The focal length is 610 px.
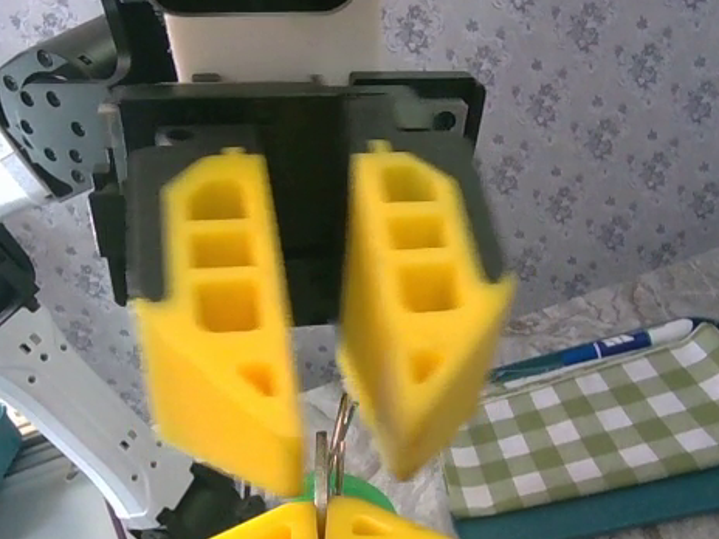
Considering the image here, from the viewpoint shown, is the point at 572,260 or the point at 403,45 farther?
the point at 572,260

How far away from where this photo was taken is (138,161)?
0.387ft

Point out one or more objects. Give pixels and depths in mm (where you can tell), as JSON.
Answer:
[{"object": "keyring", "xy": [338, 432]}, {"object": "keys", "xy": [360, 493]}, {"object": "blue pen", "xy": [589, 350], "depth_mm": 657}, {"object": "green checked cloth", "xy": [620, 425], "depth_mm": 573}]

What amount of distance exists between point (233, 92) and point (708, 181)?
797 millimetres

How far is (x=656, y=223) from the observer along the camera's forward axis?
2.636ft

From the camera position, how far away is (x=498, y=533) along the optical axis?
0.517 meters

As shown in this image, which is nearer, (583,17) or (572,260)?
(583,17)

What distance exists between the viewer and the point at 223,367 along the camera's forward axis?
0.094 metres

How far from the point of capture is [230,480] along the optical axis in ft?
1.698

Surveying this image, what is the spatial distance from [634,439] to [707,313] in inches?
7.89

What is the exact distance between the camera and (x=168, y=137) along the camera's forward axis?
133 millimetres

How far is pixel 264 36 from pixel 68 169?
14.0 centimetres

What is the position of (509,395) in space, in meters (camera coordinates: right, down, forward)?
(0.158, 0.135, 0.649)

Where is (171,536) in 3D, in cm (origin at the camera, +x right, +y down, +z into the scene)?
(-15.0, 21.3, 46.0)

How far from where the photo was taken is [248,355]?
9.6cm

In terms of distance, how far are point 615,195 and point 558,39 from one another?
0.692ft

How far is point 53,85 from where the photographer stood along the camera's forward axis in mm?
226

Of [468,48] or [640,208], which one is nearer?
[468,48]
